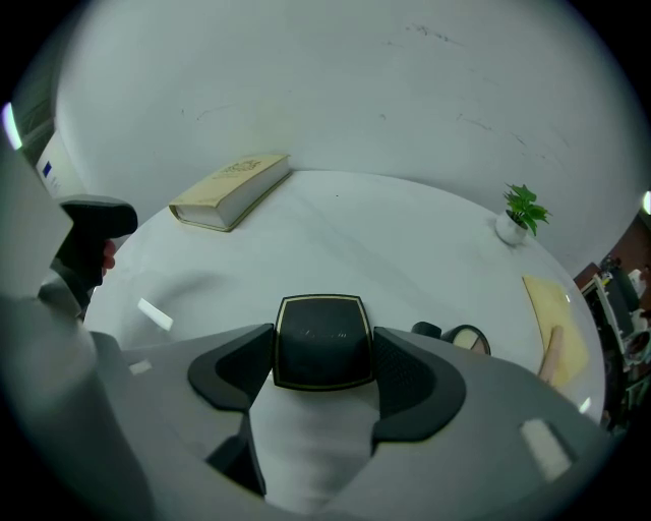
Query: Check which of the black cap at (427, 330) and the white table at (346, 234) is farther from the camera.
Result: The white table
